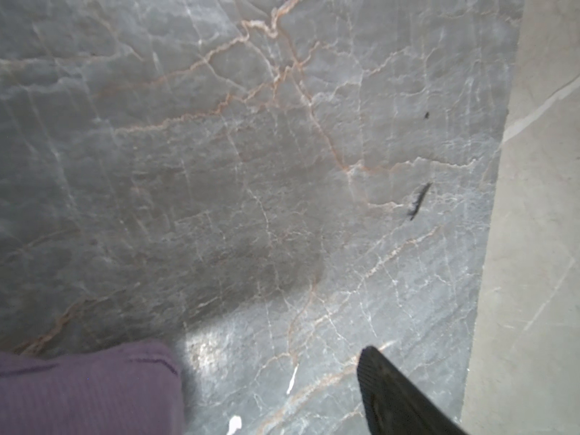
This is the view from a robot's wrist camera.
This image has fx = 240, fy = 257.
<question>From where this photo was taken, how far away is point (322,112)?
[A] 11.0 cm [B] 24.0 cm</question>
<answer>[A]</answer>
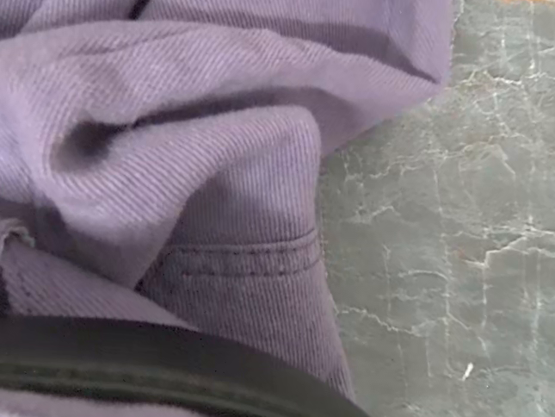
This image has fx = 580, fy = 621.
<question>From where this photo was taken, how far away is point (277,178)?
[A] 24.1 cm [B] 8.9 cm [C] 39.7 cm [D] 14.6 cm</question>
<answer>[D]</answer>
